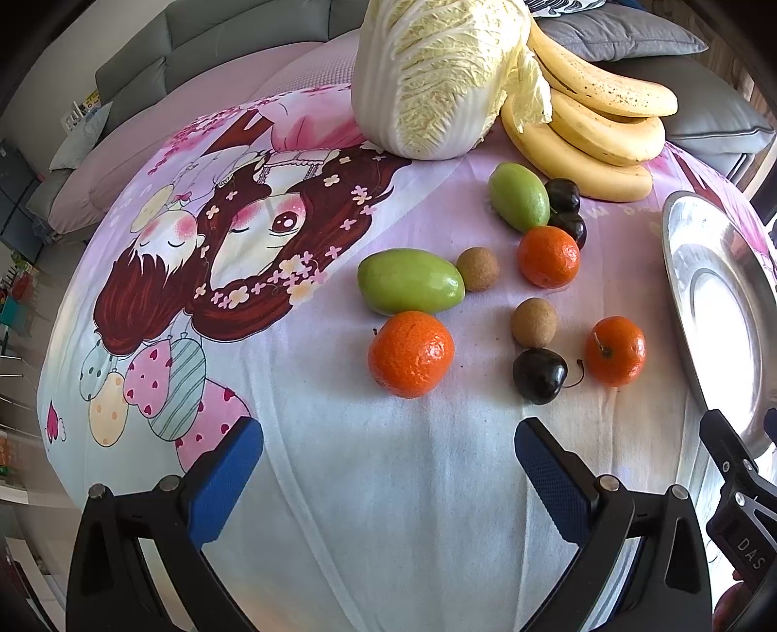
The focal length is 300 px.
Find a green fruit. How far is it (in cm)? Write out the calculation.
Pixel: (397, 279)
Edge pixels: (358, 282), (463, 280)
Span in pixels = √((463 - 358)² + (282 - 280)²) = 105 px
Physical span ≈ 5.4 cm
Depth = focal length · physical span / span in pixels = 300 · 5.4 / 105 = 15.4 cm
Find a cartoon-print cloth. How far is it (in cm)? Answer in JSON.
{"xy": [211, 304], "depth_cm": 18.7}
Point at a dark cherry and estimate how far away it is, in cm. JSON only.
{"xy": [570, 222], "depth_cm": 15.9}
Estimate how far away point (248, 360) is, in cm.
16.6
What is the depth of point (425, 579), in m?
0.111
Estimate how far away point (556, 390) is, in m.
0.126
